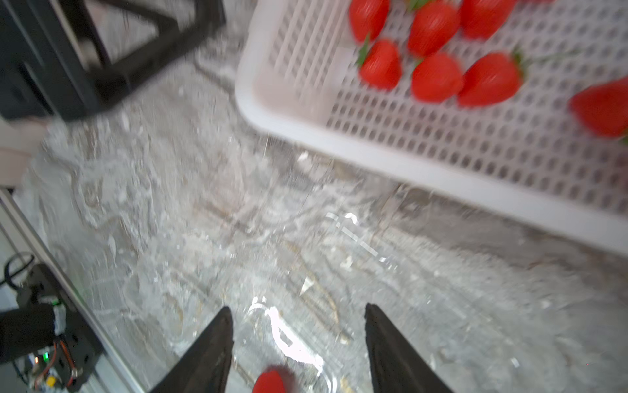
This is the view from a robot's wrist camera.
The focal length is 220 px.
Please tell me the depth of the surface at (58, 296) as seen from the camera. Use millimeters.
=> 328 mm, roughly.
Let me know whether the surface at (261, 151) is farther from the camera than 500 mm. (yes/no)
=> No.
Can you tell me which is farther away, the surface at (469, 298) or the surface at (381, 354)?
=> That's the surface at (469, 298).
distance camera the surface at (394, 243)
Use millimeters.
=> Depth: 215 mm.
